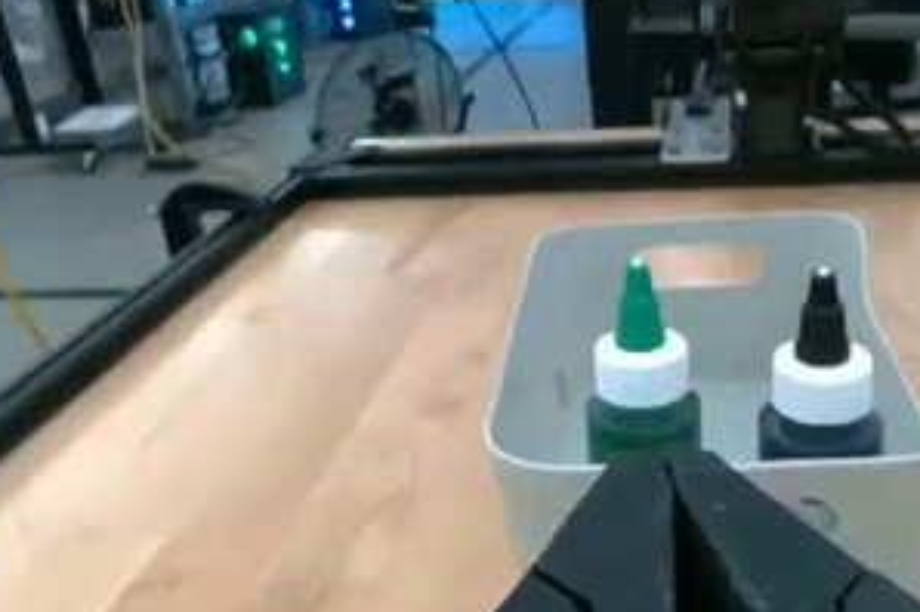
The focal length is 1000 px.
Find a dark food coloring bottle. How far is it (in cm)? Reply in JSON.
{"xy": [816, 418], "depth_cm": 27.3}
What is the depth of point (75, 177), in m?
4.180
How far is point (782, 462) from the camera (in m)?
0.265
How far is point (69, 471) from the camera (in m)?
0.451
